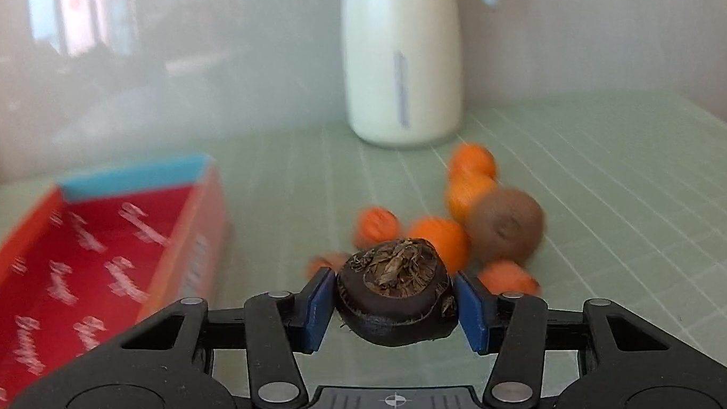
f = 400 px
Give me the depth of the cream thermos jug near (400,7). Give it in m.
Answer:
The camera is separated from the cream thermos jug near (400,7) by 0.361 m.
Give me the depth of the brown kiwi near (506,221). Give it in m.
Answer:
The camera is separated from the brown kiwi near (506,221) by 0.210 m.
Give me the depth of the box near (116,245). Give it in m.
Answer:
The camera is separated from the box near (116,245) by 0.277 m.
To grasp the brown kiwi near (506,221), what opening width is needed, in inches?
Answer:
The brown kiwi near (506,221) is roughly 1.8 in across.
